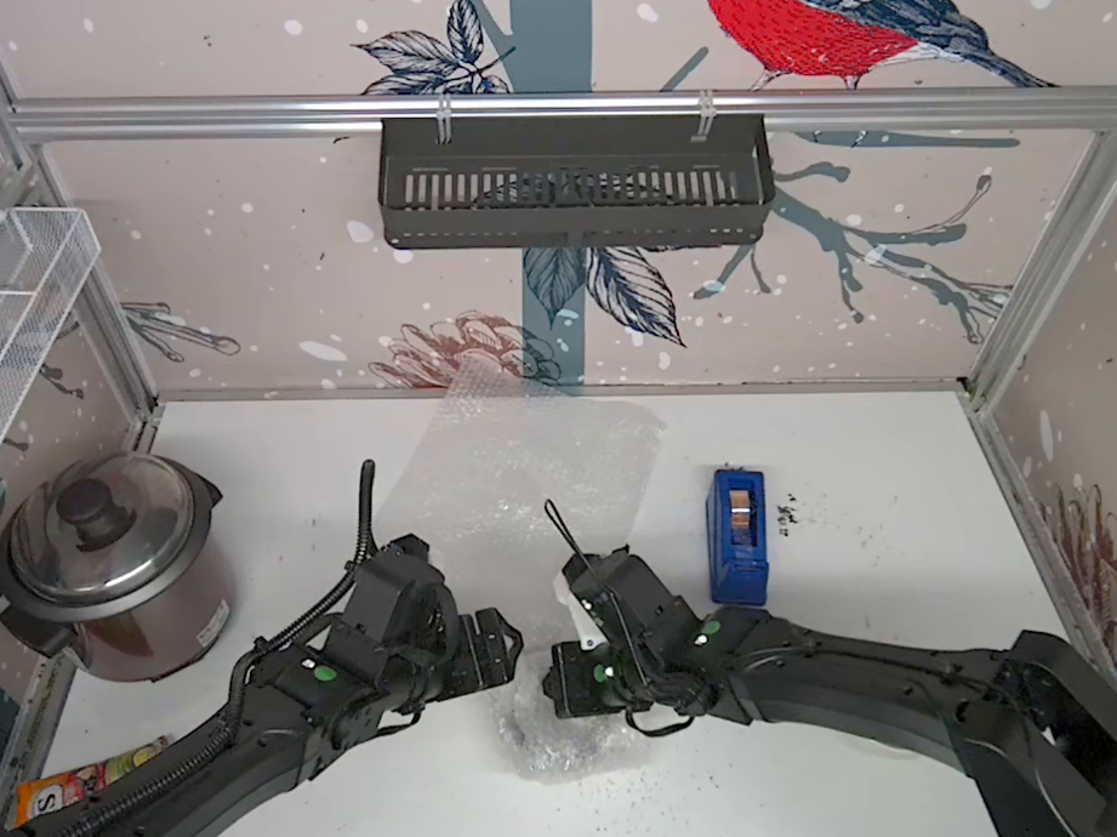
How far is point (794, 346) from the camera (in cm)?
123.1
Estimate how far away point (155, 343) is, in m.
1.219
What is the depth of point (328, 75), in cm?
95.1
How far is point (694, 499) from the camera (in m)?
1.117
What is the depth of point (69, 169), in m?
1.012
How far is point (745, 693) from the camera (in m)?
0.625
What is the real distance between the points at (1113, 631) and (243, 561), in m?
1.022
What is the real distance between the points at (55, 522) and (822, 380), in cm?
100.6
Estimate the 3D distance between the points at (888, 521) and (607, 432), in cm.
37.1
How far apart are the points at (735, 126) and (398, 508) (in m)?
0.592
